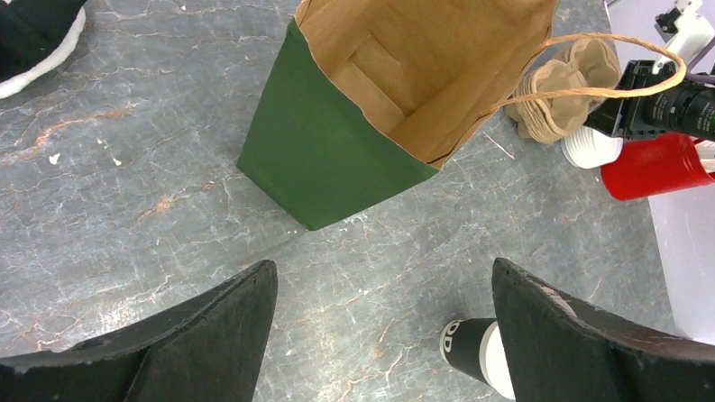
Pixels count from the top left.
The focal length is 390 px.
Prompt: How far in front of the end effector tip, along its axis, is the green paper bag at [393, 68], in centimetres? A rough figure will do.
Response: 36 centimetres

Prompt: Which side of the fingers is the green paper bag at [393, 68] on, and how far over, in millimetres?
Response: right by 12 millimetres

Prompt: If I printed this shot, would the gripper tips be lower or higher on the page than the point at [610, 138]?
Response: lower

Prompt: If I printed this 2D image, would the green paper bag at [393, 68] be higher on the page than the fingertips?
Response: yes

